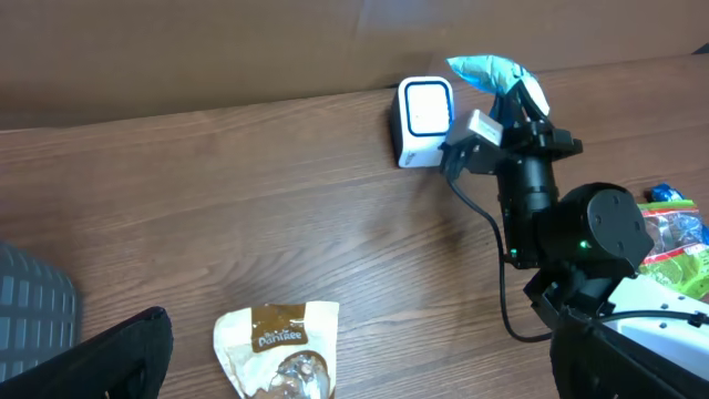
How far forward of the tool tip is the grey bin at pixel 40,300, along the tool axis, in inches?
about 8.1 in
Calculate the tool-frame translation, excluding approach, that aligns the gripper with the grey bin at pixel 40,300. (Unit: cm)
32.0 cm to the left; 17.7 cm down
